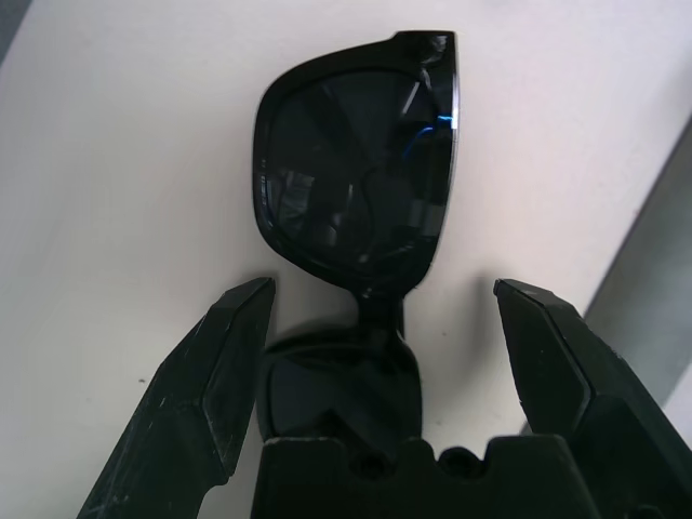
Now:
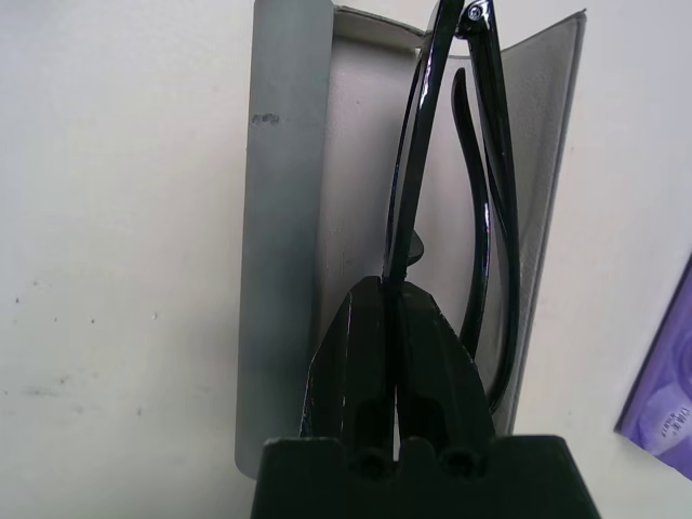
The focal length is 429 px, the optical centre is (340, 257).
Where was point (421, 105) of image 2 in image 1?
moved
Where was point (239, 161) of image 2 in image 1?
[628, 218]
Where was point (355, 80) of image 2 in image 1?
out of view
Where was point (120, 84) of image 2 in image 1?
[570, 121]
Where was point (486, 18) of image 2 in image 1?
moved
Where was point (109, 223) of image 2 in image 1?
[499, 247]
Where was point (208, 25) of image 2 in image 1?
[669, 81]
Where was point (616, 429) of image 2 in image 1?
out of view
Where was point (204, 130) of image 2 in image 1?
[615, 182]
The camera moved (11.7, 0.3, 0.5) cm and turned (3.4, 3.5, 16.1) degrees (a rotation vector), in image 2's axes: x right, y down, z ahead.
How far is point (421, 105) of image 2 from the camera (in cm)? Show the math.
Match in image 1: it moved, so can't triangulate
Depth by eye ≈ 10.6 cm
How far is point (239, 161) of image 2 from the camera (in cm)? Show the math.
Match in image 1: (628, 218)
Lens distortion: small
Without the rotation = (628, 218) rotated by (-3.4, -3.5, -16.1) degrees = (572, 173)
Disparity in x = 572 − 239 = 333 px
Pixels from centre = 572 − 340 = 232 px
Depth = (focal length × move right − pixels from centre × move ahead) ÷ disparity = (429 × 11.7 − 232 × 0.5) ÷ 333 = (5019.3 − 116) ÷ 333 = 4903.3 ÷ 333 = 14.7 cm
